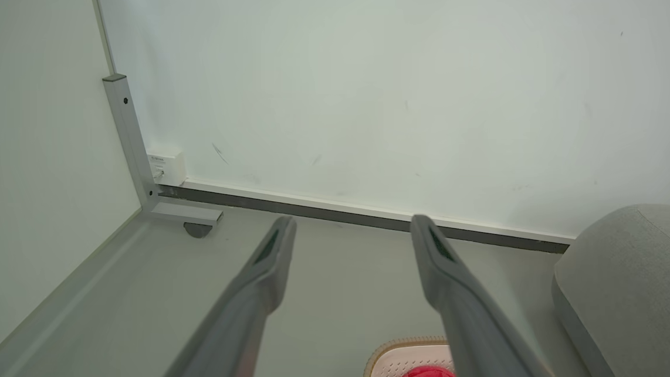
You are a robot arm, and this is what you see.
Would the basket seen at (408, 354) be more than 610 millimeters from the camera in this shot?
Nope
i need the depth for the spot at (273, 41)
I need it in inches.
25.4
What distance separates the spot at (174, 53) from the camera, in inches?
26.6
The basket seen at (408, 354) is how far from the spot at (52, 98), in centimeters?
69.3
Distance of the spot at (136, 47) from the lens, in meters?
0.677
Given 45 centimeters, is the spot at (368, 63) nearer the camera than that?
Nope
